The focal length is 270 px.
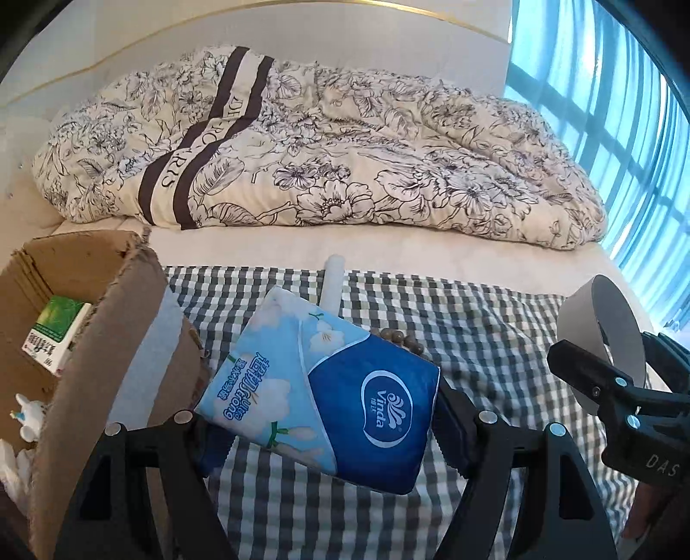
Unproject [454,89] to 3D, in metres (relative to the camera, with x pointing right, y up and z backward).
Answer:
(0.328, 0.564, -0.507)

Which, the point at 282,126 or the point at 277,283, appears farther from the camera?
the point at 282,126

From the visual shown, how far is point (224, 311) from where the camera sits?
0.268 m

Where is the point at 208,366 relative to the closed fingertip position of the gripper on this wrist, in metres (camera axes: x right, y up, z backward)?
(-0.116, -0.031, -0.087)

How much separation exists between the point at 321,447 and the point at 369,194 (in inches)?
13.61

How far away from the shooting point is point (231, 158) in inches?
15.82

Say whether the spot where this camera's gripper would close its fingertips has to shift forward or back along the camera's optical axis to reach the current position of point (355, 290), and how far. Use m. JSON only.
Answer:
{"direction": "forward", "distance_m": 0.165}

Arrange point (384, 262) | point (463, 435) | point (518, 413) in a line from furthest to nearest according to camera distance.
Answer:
1. point (384, 262)
2. point (518, 413)
3. point (463, 435)

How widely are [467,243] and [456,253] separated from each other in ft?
0.136

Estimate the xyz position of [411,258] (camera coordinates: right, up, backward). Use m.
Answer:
(0.105, 0.051, -0.352)

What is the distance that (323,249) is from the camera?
1.176 feet

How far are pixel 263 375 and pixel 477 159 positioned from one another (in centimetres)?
54.7

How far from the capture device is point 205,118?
48.1cm

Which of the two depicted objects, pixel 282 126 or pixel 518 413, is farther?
pixel 282 126

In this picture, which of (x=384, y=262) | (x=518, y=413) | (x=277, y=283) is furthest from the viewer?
(x=384, y=262)

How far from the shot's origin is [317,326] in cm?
8.8

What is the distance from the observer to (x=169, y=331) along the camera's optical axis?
5.63 inches

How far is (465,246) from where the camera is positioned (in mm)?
380

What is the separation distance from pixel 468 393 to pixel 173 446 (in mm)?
242

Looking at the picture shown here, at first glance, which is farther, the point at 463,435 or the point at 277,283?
the point at 277,283

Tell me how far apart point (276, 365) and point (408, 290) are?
0.248m

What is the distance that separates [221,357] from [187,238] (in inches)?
9.60

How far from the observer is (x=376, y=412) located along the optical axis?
76 millimetres

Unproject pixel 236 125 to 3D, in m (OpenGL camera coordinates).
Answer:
(-0.228, 0.394, -0.492)

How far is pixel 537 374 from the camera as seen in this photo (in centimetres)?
21.7

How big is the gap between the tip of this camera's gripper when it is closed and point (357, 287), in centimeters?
17.7

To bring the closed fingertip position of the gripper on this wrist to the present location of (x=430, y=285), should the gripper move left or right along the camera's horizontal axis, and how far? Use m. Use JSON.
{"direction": "right", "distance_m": 0.114}
